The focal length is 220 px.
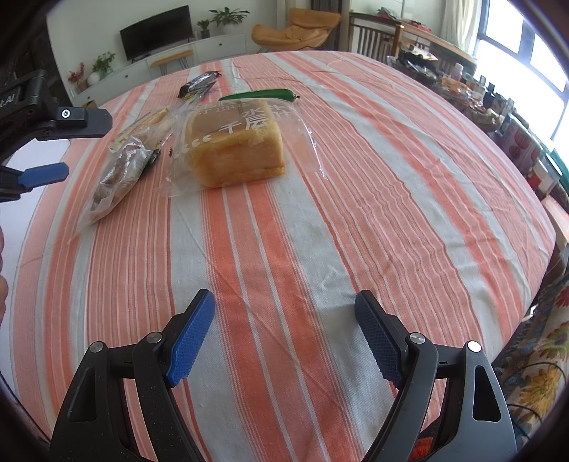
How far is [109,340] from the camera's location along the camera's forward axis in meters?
0.10

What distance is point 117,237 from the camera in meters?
0.14

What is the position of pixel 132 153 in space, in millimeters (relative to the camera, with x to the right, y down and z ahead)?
(-133, -72, 153)

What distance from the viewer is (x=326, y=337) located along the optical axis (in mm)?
109

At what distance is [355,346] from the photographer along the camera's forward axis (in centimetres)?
10.5

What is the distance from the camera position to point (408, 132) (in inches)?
8.50

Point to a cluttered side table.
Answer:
[462,82]

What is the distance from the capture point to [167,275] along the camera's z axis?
12.9cm

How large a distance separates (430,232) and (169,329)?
7.05 inches

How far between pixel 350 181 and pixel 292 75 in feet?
0.92

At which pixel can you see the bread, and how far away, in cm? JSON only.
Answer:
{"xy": [234, 149], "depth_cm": 13.7}

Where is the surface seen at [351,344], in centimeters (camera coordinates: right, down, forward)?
(3.9, 6.0, 10.6)

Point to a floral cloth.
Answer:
[533, 372]

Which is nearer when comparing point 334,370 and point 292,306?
point 334,370

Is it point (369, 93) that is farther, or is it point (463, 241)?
point (369, 93)

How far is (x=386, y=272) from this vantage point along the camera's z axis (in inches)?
4.98

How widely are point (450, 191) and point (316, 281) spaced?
0.535 ft

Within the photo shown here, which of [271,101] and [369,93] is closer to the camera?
[271,101]

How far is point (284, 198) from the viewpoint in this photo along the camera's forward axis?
16.0 centimetres

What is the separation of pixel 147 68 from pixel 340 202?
2893 mm
